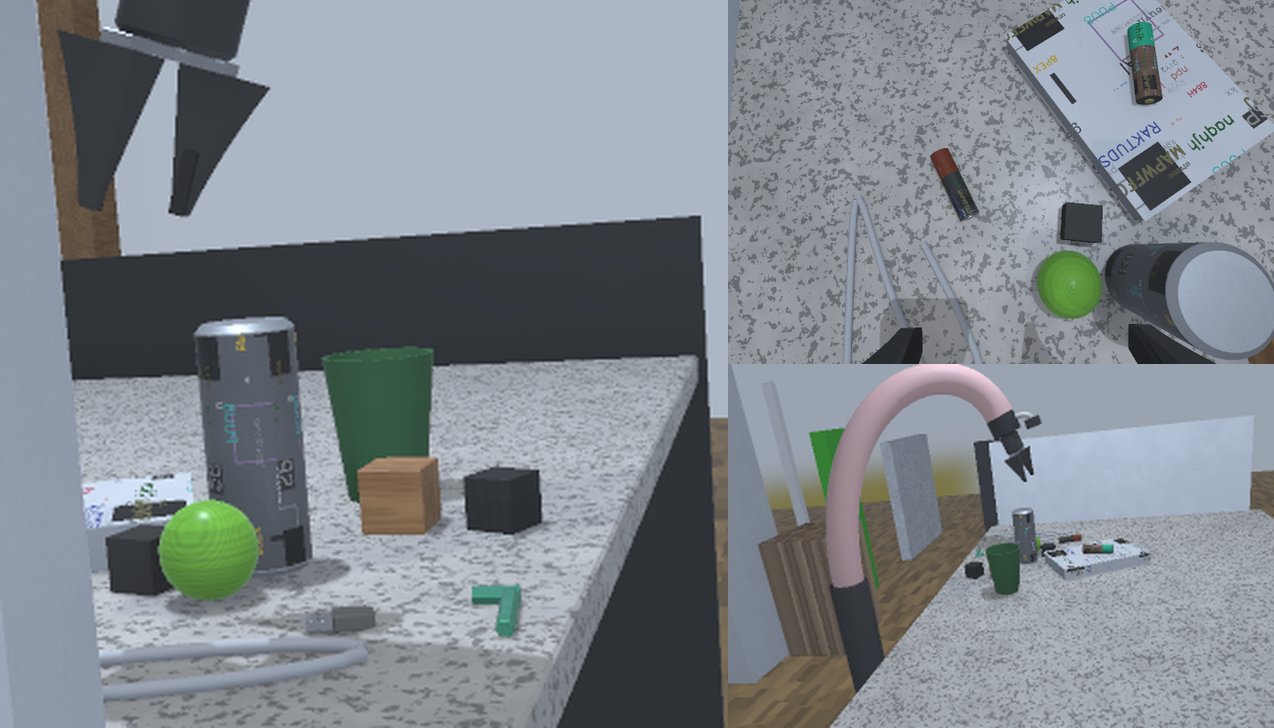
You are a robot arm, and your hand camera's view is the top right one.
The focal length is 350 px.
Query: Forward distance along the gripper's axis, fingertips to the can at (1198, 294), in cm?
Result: Roughly 5.3 centimetres.
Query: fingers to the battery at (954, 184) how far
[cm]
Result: Around 20.1 centimetres, I'd say.
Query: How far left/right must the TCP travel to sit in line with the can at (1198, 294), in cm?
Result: About 8.8 centimetres to the right.
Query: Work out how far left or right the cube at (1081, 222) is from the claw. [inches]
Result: 2.4 inches to the right.
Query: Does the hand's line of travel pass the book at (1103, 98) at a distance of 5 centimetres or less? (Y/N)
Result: N
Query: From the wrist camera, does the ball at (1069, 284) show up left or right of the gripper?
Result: The answer is right.
